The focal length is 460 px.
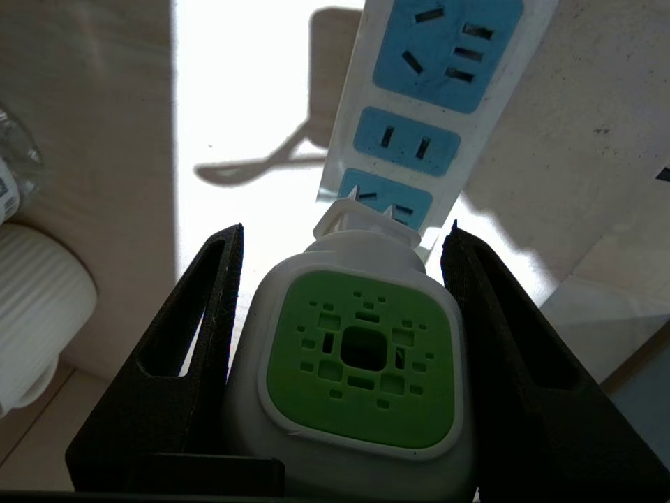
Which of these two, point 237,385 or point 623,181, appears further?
point 623,181

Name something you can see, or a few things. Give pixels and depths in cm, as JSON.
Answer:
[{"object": "white power strip", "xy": [414, 91], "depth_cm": 15.0}]

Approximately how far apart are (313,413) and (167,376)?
2.9cm

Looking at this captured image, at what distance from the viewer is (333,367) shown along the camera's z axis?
81 millimetres

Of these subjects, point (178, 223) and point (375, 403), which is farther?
point (178, 223)

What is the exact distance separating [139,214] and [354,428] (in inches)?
8.92

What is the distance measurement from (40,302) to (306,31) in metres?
0.23

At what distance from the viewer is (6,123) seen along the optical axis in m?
0.23

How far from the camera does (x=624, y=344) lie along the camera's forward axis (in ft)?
3.59

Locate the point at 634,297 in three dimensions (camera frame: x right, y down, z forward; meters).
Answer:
(0.641, 0.099, 1.008)

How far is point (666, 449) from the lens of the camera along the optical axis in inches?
38.25

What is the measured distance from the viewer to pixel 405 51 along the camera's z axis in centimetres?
14.2

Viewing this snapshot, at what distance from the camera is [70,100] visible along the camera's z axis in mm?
221

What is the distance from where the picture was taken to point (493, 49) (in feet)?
0.45

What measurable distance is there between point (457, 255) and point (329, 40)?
0.11 metres

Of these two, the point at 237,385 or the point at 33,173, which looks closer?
the point at 237,385

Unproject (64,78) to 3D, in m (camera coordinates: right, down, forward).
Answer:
(-0.134, -0.085, 0.214)

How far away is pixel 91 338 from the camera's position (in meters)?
0.38
